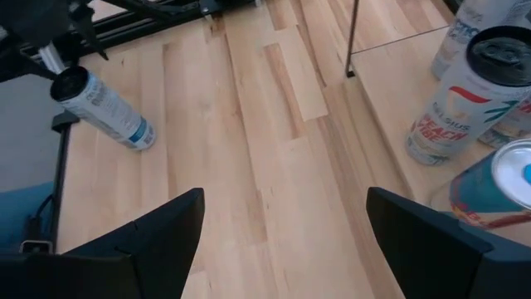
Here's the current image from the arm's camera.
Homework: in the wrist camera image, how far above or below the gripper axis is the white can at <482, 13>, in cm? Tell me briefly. Nudge it 9.0cm up.
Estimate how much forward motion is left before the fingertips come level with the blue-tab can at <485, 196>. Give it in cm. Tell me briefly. The blue-tab can at <485, 196> is 7.7cm ahead.
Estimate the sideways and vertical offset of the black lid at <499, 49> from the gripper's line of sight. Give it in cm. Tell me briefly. Move the gripper 16.1cm right and 5.6cm up.
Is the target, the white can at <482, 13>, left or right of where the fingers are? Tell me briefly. Right, I think.
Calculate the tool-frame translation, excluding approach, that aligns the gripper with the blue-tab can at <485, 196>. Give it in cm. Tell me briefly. The gripper should go 15.3cm right and 4.4cm down.
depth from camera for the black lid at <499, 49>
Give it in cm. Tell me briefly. Depth: 19.5cm.
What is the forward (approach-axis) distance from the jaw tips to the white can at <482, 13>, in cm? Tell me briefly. I'd say 20.2cm.
